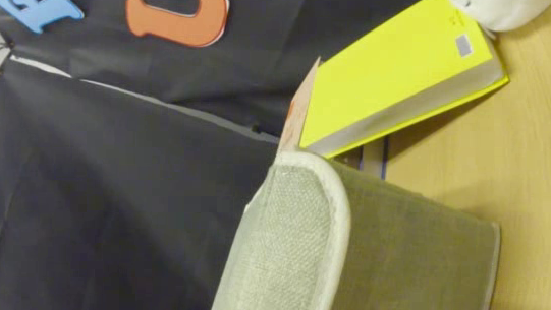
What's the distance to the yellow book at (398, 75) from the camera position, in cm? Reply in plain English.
From where the picture was taken, the yellow book at (398, 75) is about 33.0 cm away.

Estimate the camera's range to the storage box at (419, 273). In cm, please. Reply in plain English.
The storage box at (419, 273) appears at a camera distance of 15.1 cm.

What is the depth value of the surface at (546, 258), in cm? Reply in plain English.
The z-distance from the camera to the surface at (546, 258) is 14.7 cm.

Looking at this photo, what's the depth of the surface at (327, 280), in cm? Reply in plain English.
The surface at (327, 280) lies at roughly 11.2 cm from the camera.

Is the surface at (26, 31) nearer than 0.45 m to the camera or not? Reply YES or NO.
NO.

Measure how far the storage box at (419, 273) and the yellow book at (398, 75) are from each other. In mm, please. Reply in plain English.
The distance from the storage box at (419, 273) to the yellow book at (398, 75) is 254 mm.

